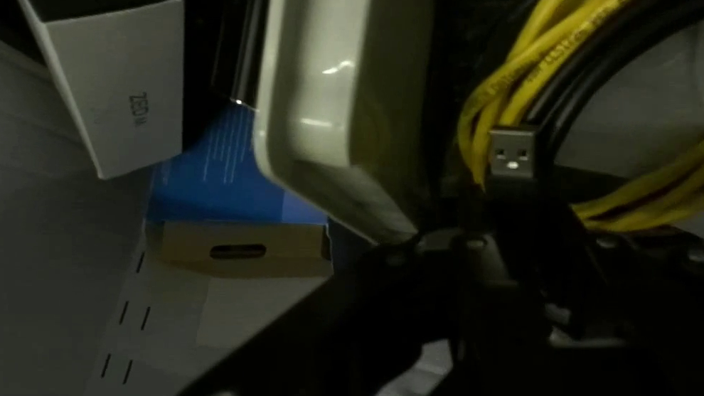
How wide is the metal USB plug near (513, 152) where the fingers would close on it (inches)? About 0.5 inches across.
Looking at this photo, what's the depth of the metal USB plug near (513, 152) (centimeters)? The camera is 15.4 centimeters from the metal USB plug near (513, 152).
